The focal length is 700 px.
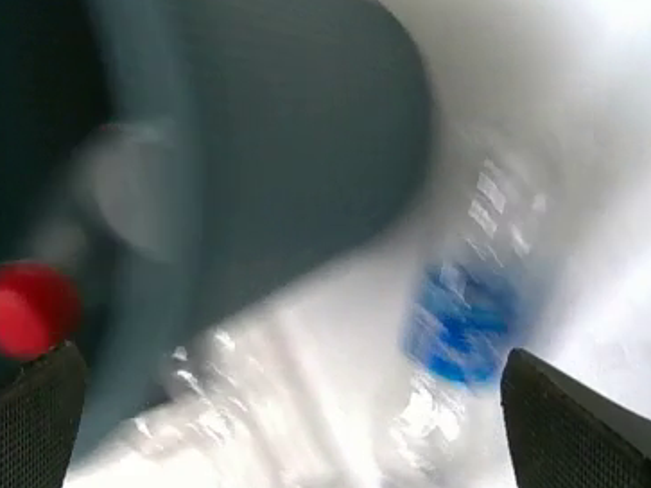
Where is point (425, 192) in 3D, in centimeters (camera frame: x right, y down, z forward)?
(5.6, -2.8, 39.8)

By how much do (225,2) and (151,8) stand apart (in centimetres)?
4.1

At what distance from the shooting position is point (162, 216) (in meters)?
0.168

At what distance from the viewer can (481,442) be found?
40.7cm

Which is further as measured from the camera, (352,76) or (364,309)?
(364,309)

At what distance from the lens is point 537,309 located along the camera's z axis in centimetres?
37.7

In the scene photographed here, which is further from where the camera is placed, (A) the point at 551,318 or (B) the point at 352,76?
(A) the point at 551,318

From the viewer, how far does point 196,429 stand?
1.719 feet

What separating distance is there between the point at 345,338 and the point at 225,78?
27.5 cm

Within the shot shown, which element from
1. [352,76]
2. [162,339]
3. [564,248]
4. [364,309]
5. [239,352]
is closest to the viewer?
[162,339]

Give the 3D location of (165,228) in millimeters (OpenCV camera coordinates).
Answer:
(-38, -4, 169)

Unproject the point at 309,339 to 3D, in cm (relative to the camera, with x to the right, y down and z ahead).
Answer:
(-1.1, 6.3, 45.6)

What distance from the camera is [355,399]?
44.6 cm

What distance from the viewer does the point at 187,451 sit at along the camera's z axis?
53.3cm

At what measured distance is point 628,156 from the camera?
342mm

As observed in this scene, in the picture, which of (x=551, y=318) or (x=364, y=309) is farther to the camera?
(x=364, y=309)

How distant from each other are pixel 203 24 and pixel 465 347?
216mm

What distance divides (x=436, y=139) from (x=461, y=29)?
0.058 metres

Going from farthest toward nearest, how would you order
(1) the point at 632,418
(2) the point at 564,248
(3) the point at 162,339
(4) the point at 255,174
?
(2) the point at 564,248 → (4) the point at 255,174 → (3) the point at 162,339 → (1) the point at 632,418

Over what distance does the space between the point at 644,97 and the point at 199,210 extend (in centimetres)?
24.8

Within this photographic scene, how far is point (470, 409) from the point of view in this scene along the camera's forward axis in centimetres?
40.7

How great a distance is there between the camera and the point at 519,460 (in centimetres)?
13.9

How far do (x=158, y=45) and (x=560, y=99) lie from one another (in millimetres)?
245
